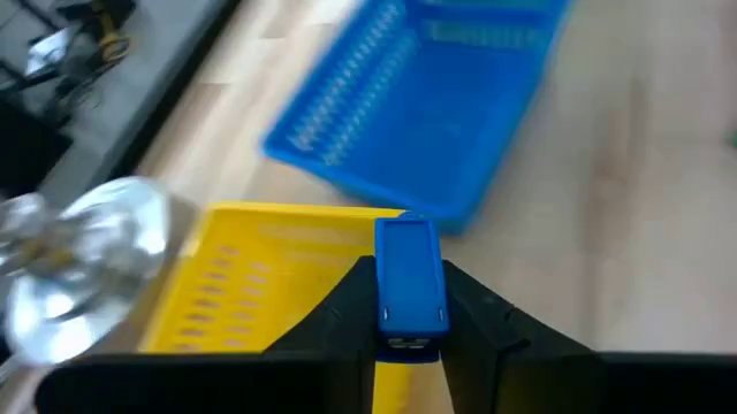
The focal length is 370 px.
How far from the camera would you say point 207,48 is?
367 mm

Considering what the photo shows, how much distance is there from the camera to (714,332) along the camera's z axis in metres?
0.14

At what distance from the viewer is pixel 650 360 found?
3.5cm

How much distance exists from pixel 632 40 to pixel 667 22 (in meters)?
0.02

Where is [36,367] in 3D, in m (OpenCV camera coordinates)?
(-0.235, 0.110, 0.259)

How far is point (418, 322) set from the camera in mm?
80

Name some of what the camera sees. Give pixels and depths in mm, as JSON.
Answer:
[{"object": "yellow tray", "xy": [265, 276], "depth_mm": 205}, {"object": "blue tray", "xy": [426, 104], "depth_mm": 238}, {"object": "small blue stapler", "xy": [410, 276], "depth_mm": 88}]

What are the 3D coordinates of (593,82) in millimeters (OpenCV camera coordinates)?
(124, -72, 207)

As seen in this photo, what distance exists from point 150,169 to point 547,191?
307 millimetres

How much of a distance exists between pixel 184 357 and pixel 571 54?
25.3 cm

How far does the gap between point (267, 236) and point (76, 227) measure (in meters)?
0.13

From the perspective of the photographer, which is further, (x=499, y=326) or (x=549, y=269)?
(x=549, y=269)

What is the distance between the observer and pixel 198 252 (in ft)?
0.58

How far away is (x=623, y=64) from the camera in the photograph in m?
0.20

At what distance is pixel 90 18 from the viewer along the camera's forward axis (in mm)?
2614

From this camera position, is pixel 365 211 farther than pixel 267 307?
No

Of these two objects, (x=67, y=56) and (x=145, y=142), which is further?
(x=67, y=56)

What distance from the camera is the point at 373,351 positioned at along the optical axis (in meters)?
0.08
